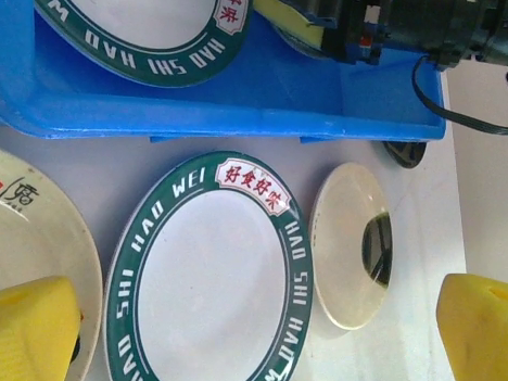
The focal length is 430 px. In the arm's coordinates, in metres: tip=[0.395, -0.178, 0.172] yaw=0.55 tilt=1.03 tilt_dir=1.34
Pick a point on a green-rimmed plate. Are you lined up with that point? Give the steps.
Green-rimmed plate: at (210, 295)
Spot straight below the gripper: (5, 264)
Gap right in the picture: about 0.126 m
Gap up in the picture: about -0.028 m
Picture right, in the arm's axes = (cos(yaw), sin(yaw)) = (cos(0.55), sin(0.55)) = (0.853, 0.523)
Picture up, in the arm's axes = (-sin(yaw), cos(yaw)) = (-0.523, 0.853)
Move = gap right * picture right + gap up * picture up = 0.126 * (0.853, 0.523) + (-0.028) * (-0.523, 0.853) = (0.122, 0.042) m
New position = tip + move = (0.395, -0.178) + (0.122, 0.042) = (0.517, -0.136) m
Distance to move = sqrt(0.122^2 + 0.042^2) = 0.129 m
Lined up (within 0.02 m)? 0.129 >= 0.02, so no
